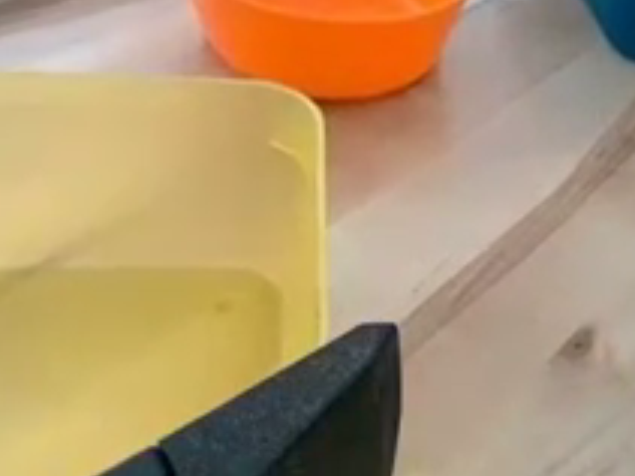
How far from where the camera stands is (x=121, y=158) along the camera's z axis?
298 mm

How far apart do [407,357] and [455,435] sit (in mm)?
31

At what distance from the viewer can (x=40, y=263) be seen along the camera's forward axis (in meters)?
0.325

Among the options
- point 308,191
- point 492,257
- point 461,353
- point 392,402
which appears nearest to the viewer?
point 392,402

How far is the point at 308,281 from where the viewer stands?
0.877 feet

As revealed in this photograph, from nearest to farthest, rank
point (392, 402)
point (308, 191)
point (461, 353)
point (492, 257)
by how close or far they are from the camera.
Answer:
point (392, 402) → point (308, 191) → point (461, 353) → point (492, 257)

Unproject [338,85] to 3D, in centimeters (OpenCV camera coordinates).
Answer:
(0.9, -5.7, 37.8)

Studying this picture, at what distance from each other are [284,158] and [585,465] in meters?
0.125

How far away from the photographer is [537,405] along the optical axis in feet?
0.952

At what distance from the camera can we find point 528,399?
0.959ft

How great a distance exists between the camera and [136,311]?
0.315 m

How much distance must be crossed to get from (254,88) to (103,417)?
3.83 inches

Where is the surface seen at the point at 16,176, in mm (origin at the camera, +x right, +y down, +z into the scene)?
(-81, -18, 302)

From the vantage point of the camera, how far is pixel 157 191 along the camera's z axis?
1.006ft

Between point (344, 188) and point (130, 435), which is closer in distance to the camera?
point (130, 435)

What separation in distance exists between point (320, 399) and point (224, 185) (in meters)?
0.221

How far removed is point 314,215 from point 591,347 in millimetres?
108

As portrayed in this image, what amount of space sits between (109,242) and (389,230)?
3.45 inches

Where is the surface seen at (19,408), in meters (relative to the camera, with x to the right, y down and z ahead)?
(-0.076, 0.045, 0.291)

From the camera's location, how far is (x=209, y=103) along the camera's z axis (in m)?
0.285

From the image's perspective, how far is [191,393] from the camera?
0.294 m

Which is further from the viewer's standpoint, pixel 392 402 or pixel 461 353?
pixel 461 353
